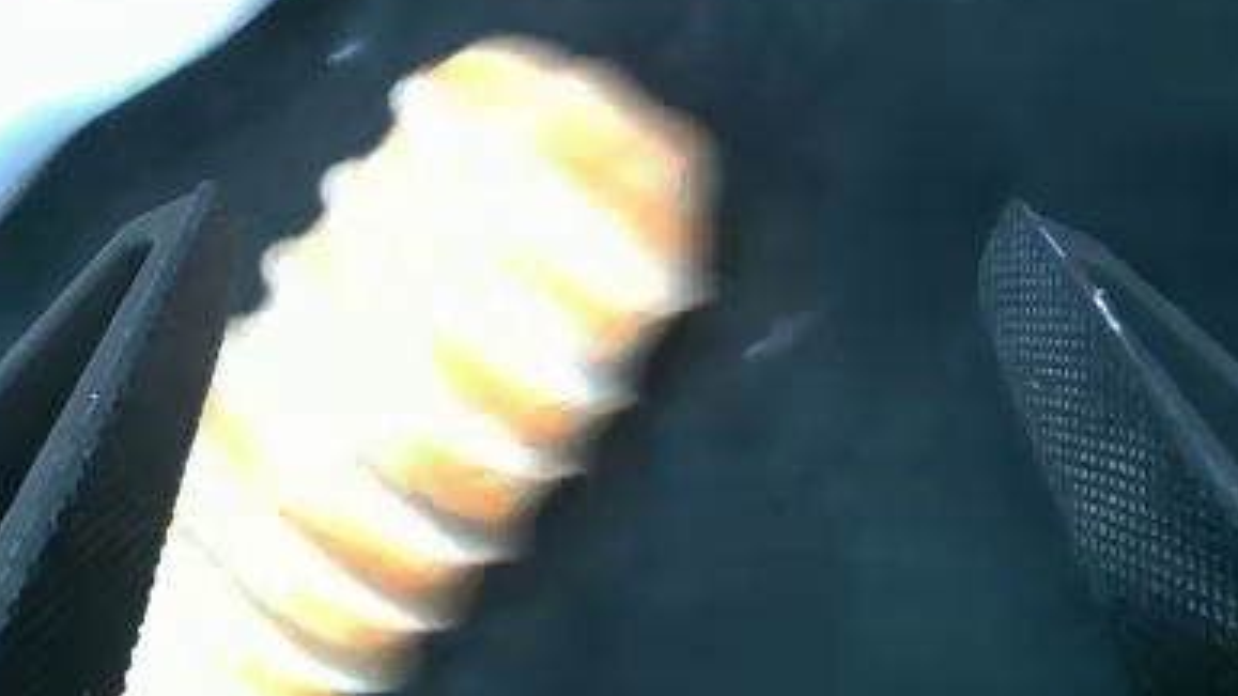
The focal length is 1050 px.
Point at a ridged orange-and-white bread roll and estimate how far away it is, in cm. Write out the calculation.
Location: (424, 367)
Edges: (248, 318), (520, 522)
Size in the image = sqrt((520 - 248)^2 + (522 - 318)^2) = 340 px
Physical size: about 5.8 cm
Distance = focal length * physical size / size in the image = 1050 * 5.8 / 340 = 17.9 cm
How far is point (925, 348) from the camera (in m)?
0.18
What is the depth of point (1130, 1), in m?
0.17
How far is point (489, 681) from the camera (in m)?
0.20
